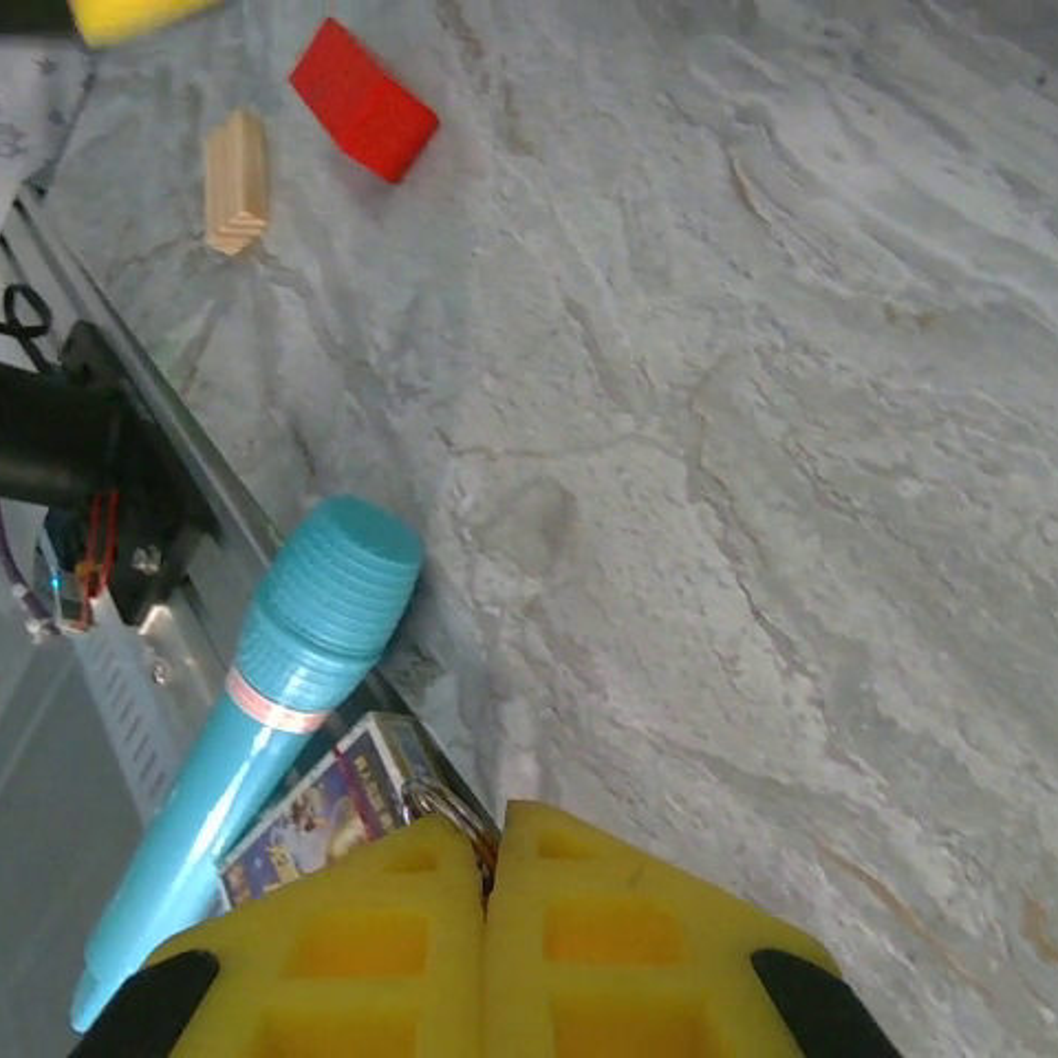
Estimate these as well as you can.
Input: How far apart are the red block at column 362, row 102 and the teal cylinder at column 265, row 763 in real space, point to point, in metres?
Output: About 0.229 metres, straight-line.
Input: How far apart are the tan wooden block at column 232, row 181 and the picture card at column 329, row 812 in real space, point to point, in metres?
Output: About 0.279 metres, straight-line.
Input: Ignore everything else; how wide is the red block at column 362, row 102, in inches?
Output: That'd be about 1.2 inches.
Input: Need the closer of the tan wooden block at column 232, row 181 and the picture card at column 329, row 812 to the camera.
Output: The picture card sits closer.
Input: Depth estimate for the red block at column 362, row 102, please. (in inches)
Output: 11.9 inches, roughly.
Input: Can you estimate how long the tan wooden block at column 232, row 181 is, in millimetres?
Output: Roughly 67 millimetres.
